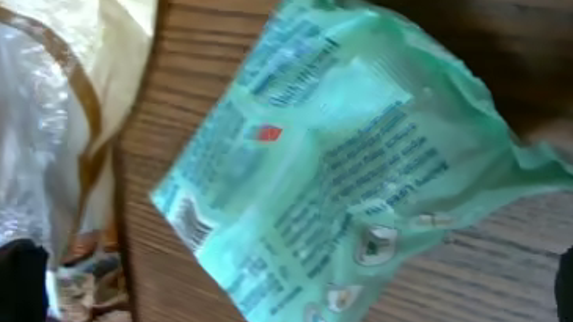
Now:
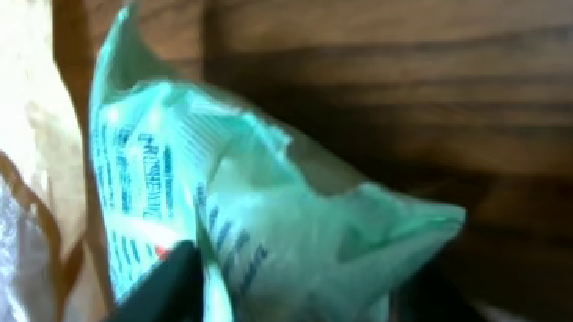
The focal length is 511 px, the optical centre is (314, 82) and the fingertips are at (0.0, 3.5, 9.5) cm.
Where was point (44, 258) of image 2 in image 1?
[79, 151]
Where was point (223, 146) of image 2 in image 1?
[425, 79]
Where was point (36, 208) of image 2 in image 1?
[90, 101]
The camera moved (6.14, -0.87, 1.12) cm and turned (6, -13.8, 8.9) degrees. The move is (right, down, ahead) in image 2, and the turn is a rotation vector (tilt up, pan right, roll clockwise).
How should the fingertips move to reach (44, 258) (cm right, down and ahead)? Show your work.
Same point in image 1: (79, 151)
Lens distortion: small
Corrected for the turn = (79, 151) rotated by (-6, 13.8, -8.9) degrees = (228, 224)
Shift in x = 228 - 44 = 184 px
Pixels from centre = 228 - 314 = -86 px
Depth = (focal length · move right - pixels from centre · move ahead) / shift = (511 · 6.14 - (-86) · 1.12) / 184 = (3137.54 - (-96.32)) / 184 = 3233.86 / 184 = 17.6 cm
Right of the camera = (x - centre x) · depth / focal length = (44 - 314) · 17.6 / 511 = -9.3 cm
Down from the camera = (y - centre y) · depth / focal length = (258 - 82) · 17.6 / 511 = 6.1 cm
Offset = (right, down, depth) - fingertips = (-9.3, 6.1, 17.6) - (0.0, 3.5, 9.5) = (-9.3, 2.6, 8.1) cm
Between the fingers? no
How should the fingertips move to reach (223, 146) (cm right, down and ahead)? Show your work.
Same point in image 1: (425, 79)
Lens distortion: small
Corrected for the turn = (425, 79) rotated by (-6, 13.8, -8.9) degrees = (566, 106)
Shift in x = 566 - 223 = 343 px
Pixels from centre = 566 - 314 = 252 px
Depth = (focal length · move right - pixels from centre · move ahead) / shift = (511 · 6.14 - 252 · 1.12) / 343 = (3137.54 - 282.24) / 343 = 2855.3 / 343 = 8.3 cm
Right of the camera = (x - centre x) · depth / focal length = (223 - 314) · 8.3 / 511 = -1.5 cm
Down from the camera = (y - centre y) · depth / focal length = (146 - 82) · 8.3 / 511 = 1.0 cm
Offset = (right, down, depth) - fingertips = (-1.5, 1.0, 8.3) - (0.0, 3.5, 9.5) = (-1.5, -2.5, -1.2) cm
Between the fingers? no
